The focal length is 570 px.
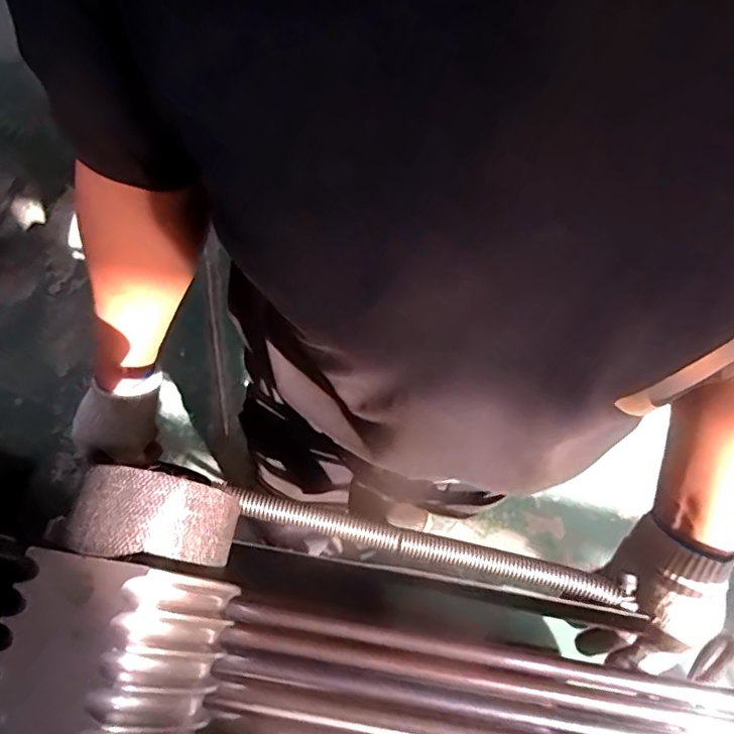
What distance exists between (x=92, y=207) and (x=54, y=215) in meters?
1.39

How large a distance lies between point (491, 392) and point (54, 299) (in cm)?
151.8

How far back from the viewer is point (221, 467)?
141.2 centimetres

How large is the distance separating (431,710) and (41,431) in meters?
1.42

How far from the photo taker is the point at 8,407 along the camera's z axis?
1.45 m

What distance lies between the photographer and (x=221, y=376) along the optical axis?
1.46 m

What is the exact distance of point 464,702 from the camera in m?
0.28

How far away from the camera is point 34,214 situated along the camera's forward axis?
5.367ft

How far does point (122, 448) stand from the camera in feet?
1.86

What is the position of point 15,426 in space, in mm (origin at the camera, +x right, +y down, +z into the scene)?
(-875, 149, 1425)

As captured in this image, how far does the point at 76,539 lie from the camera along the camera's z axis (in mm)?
219

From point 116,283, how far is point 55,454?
1.11 m

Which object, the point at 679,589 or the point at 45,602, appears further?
the point at 679,589

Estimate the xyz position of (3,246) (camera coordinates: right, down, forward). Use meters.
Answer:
(-1.017, -0.337, 1.601)

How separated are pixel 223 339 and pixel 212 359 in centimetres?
6.3

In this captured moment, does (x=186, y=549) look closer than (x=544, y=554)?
Yes

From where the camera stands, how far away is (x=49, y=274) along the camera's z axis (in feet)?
4.95

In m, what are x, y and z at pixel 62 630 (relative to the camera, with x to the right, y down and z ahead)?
(-0.109, 0.094, 0.205)

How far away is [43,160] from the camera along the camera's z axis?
5.444 ft

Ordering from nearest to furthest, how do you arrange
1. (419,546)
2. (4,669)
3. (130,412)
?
(4,669) → (419,546) → (130,412)

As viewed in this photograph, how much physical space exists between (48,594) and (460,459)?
0.23 metres

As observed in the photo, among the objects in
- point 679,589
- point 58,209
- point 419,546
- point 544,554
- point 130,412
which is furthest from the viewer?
point 58,209

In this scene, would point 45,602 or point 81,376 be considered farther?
point 81,376
